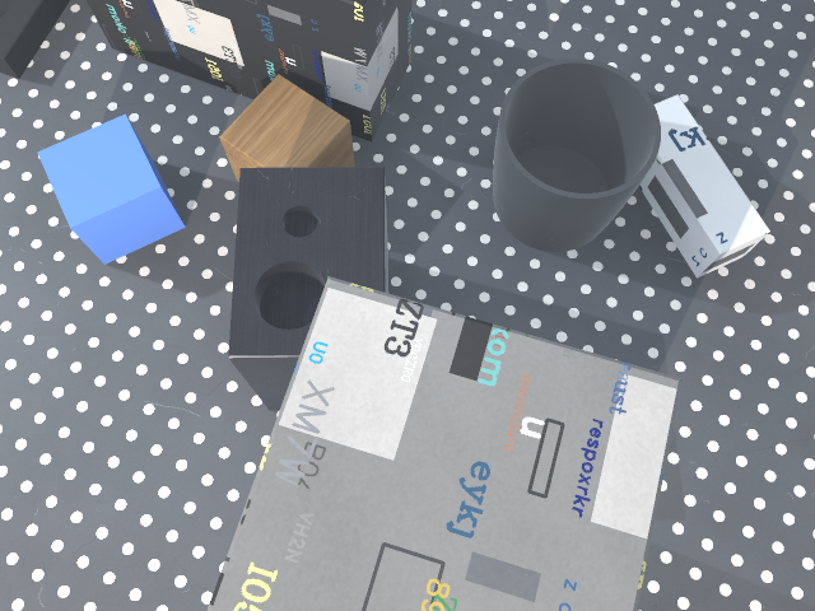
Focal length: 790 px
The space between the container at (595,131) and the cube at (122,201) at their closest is 12.8 cm.
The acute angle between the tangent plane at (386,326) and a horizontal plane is 0°.
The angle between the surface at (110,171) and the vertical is 90°.
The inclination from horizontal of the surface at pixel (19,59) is 90°.
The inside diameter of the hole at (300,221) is 1.1 cm.
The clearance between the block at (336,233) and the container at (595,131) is 4.6 cm.
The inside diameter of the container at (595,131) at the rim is 5.4 cm.
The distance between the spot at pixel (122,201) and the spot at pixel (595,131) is 19.1 cm.
